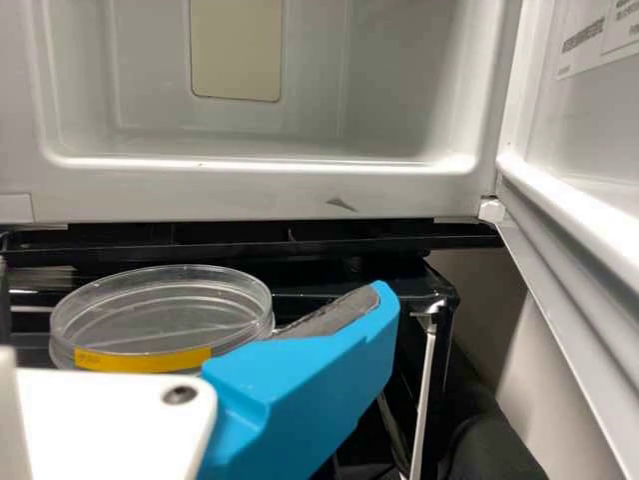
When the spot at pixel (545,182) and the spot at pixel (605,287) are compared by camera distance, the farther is the spot at pixel (545,182).
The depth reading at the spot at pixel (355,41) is 501 mm.
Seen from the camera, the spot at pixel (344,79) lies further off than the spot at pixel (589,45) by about 383 mm.
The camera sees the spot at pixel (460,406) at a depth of 336 mm.
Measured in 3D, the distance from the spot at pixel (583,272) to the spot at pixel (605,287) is 15 mm.
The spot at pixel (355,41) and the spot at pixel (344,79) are 42 mm apart.
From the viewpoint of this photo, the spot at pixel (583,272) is 115 mm away.
